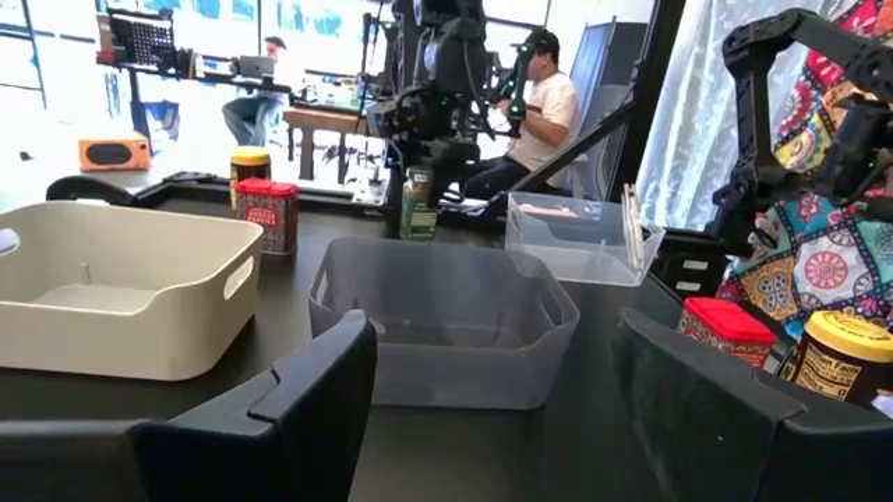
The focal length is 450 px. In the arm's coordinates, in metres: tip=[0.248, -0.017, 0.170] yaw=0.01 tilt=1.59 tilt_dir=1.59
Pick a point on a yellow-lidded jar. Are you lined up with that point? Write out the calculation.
Yellow-lidded jar: pixel (844, 357)
Going straight down, the gripper lands: below the picture
Gap right in the picture ≈ 0.329 m
Gap up in the picture ≈ 0.226 m
Picture right, in the arm's axes = (cos(yaw), sin(yaw)) = (cos(0.01), sin(0.01)) = (1.000, 0.010)
Picture up, in the arm's axes = (-sin(yaw), cos(yaw)) = (-0.010, 1.000)
Move = gap right · picture right + gap up · picture up = 0.329 · (1.000, 0.010) + 0.226 · (-0.010, 1.000) = (0.327, 0.229) m
Goal = tip + move = (0.248, -0.017) + (0.327, 0.229) = (0.575, 0.212) m
Length of the move = √(0.327² + 0.229²) = 0.399 m
Lined up (within 0.02 m)? 0.399 ≥ 0.02, so no
